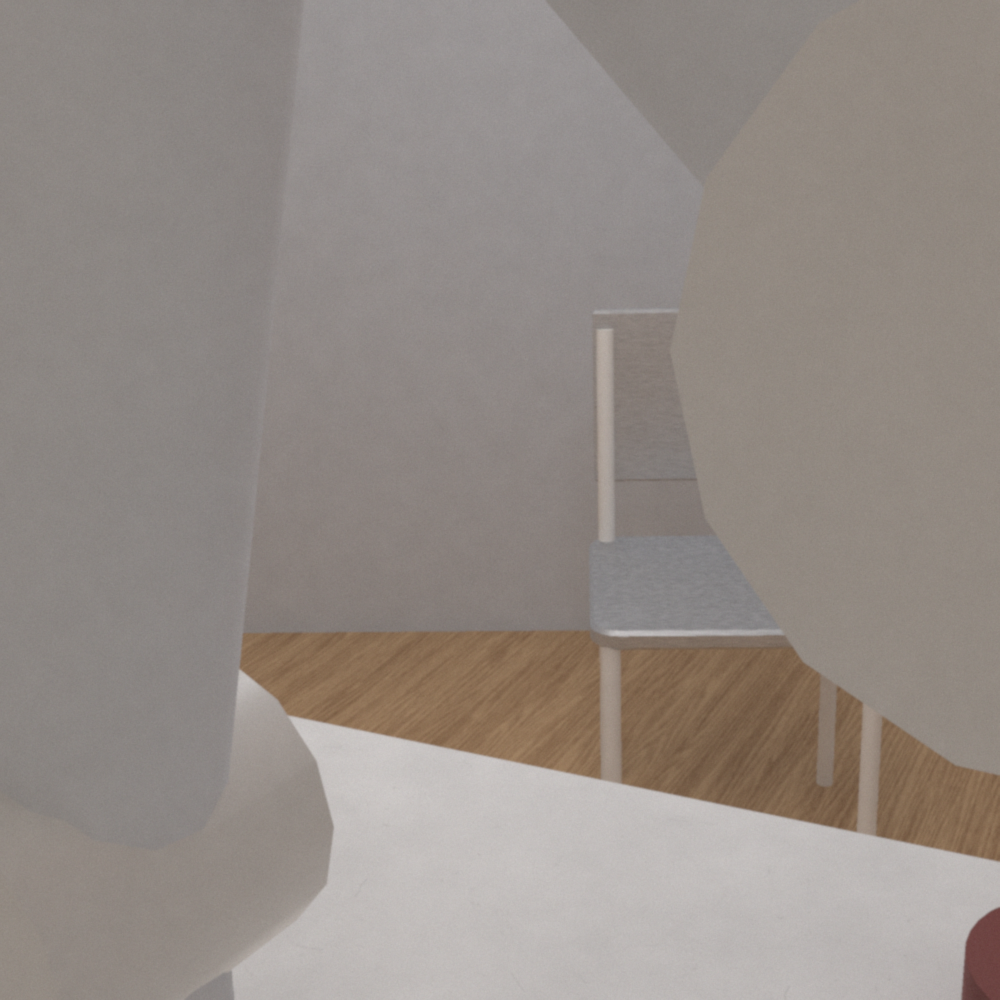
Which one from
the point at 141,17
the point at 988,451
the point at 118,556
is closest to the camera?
the point at 988,451

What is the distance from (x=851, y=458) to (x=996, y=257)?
1.25 inches

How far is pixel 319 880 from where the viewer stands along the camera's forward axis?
50.5cm

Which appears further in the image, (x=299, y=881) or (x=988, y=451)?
(x=299, y=881)

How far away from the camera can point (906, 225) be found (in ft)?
0.60

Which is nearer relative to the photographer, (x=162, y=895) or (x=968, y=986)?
(x=162, y=895)

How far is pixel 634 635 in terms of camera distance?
2.15 meters

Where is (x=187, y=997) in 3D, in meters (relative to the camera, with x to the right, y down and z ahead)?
(-0.098, 0.156, 0.470)

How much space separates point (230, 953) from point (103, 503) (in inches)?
6.60

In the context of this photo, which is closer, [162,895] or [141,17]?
[141,17]

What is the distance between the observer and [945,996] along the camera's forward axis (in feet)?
2.15

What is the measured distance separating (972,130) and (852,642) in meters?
0.07

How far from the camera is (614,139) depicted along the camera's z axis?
9.857 feet

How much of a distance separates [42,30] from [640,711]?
268.2cm

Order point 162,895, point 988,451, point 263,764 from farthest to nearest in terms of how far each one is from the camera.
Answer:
1. point 263,764
2. point 162,895
3. point 988,451

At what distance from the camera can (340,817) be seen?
818 mm

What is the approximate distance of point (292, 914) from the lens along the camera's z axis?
1.657 feet

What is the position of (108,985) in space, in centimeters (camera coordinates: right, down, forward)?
(-11.0, 13.6, 42.1)

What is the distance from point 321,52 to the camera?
117.41 inches

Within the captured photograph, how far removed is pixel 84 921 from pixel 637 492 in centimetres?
284.7

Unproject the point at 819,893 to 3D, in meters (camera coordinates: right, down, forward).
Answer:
(0.156, 0.193, 0.734)

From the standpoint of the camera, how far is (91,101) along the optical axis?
34.2cm
